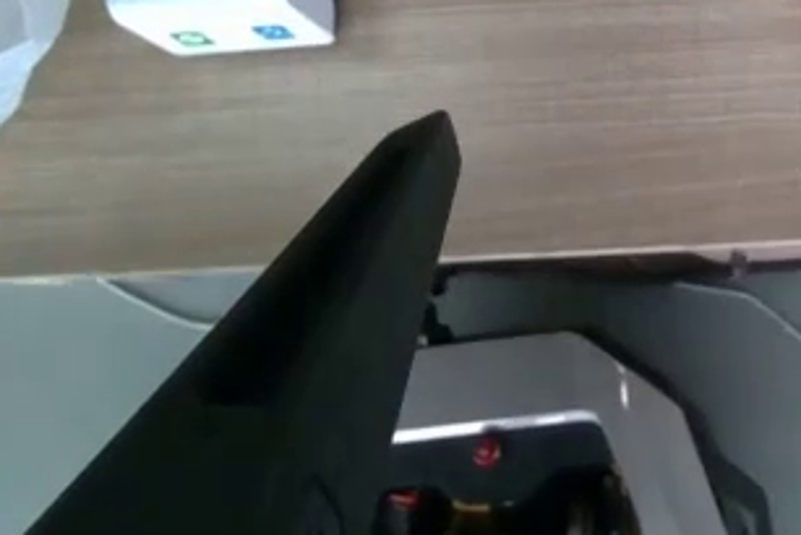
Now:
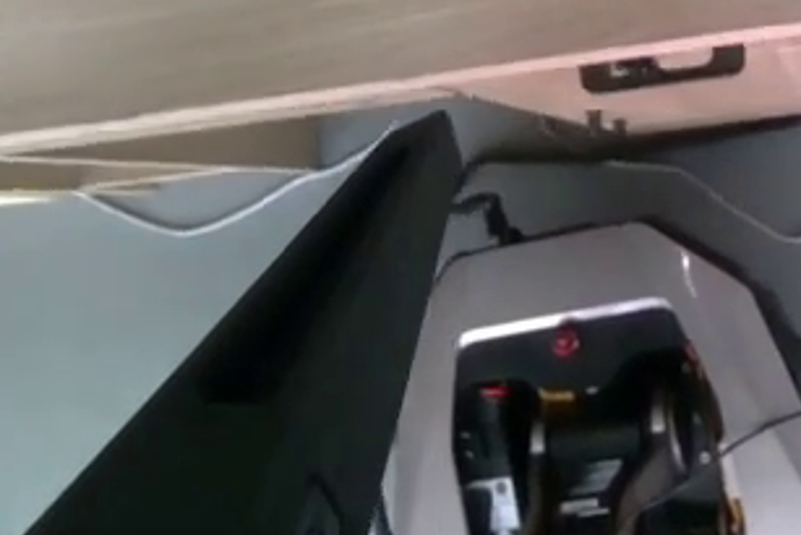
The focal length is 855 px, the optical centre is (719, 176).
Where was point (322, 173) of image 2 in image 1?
hidden
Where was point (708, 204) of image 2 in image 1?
[779, 334]
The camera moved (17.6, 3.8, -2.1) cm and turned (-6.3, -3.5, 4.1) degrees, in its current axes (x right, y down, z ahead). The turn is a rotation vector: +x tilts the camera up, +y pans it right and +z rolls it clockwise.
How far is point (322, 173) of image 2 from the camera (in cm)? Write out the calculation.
Match in image 1: hidden, so can't triangulate
Depth by eye ≈ 117.7 cm
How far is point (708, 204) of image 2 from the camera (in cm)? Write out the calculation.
Match in image 1: (779, 334)
Lens distortion: small
Without the rotation = (779, 334) rotated by (6.3, 3.5, -4.1) degrees = (838, 233)
Parallax in x = 838 - 708 = 130 px
Pixels from centre = 838 - 719 = 119 px
Depth = (focal length * move right - pixels from centre * move ahead) / parallax = (855 * 17.6 - 119 * (-2.1)) / 130 = (15048 - (-249.9)) / 130 = 15297.9 / 130 = 117.7 cm
